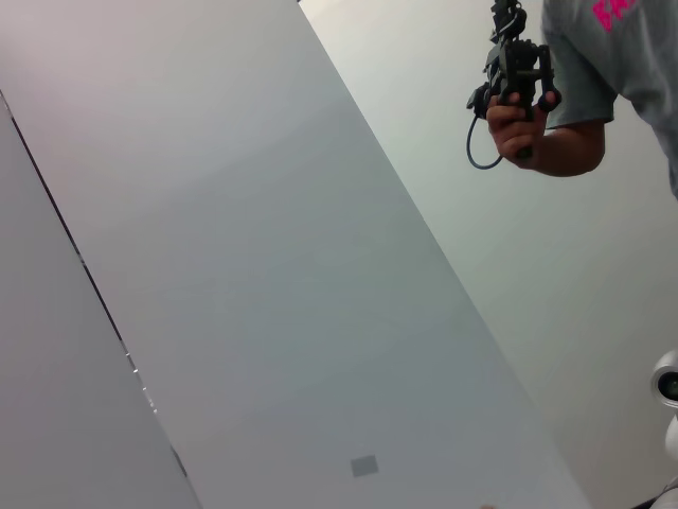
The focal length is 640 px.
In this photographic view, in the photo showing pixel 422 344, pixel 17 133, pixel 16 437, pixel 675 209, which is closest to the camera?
pixel 16 437

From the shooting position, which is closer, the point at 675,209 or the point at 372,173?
the point at 372,173

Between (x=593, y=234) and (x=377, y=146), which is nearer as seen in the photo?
(x=377, y=146)

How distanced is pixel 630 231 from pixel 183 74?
136.9cm

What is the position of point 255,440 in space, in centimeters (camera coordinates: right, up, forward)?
(-9.5, -22.7, 80.5)

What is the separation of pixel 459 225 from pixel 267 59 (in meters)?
1.148

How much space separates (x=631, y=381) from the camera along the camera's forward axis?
1742 millimetres

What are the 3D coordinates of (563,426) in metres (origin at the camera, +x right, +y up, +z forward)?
(0.630, -0.462, 1.778)

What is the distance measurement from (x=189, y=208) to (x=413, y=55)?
1287mm

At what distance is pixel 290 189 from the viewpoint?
80.6cm

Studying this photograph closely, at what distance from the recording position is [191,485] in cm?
81.7

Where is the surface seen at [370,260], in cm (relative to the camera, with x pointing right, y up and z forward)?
(4.7, -0.3, 78.8)

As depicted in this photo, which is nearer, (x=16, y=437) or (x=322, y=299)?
(x=16, y=437)

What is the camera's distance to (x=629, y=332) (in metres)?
1.749

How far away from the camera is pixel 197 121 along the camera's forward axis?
0.830m

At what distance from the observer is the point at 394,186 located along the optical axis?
786 millimetres

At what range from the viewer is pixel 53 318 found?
0.778m

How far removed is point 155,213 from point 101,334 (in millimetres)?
168

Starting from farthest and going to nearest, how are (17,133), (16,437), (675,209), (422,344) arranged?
(675,209) > (17,133) > (422,344) > (16,437)

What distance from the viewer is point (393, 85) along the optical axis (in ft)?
6.308

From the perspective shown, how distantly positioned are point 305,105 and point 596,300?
1259 millimetres

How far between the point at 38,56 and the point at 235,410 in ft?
1.769

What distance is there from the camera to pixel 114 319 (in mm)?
840
